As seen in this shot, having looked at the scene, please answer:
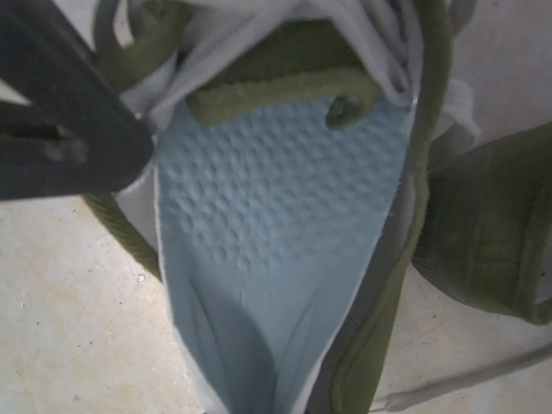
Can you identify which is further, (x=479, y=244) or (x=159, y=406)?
(x=159, y=406)

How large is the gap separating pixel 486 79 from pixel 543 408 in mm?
185

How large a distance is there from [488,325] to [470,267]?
3.51 inches

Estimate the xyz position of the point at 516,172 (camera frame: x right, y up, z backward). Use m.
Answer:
(0.085, 0.011, -0.115)

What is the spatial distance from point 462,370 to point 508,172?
12.3 centimetres

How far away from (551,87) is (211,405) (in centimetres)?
20.9

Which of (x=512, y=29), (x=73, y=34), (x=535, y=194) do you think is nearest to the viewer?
(x=73, y=34)

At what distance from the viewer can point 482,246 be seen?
0.379 feet

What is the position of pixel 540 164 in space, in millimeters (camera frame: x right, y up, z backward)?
(89, 12, -110)

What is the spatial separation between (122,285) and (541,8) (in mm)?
257

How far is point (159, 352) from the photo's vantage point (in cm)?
17.5

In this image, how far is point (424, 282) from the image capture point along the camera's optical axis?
175 mm

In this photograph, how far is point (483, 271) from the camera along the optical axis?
0.11m

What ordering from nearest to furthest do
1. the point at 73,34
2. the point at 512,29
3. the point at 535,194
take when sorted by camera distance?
the point at 73,34 → the point at 535,194 → the point at 512,29

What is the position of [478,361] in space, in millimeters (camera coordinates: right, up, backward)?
(120, -87, -179)

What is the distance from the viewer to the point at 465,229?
122mm

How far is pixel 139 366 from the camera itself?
17.6 cm

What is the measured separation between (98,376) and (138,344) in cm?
3.5

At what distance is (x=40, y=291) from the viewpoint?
17.1 cm

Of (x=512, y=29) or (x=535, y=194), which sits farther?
(x=512, y=29)

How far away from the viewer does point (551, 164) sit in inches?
4.21

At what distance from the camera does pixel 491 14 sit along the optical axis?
0.541 feet
